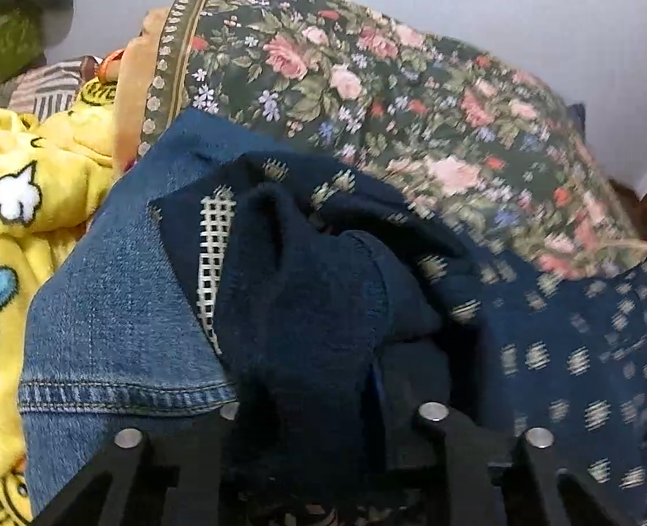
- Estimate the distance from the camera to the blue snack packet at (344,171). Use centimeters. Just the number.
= not in view
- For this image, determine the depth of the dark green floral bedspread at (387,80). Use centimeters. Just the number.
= 36.6
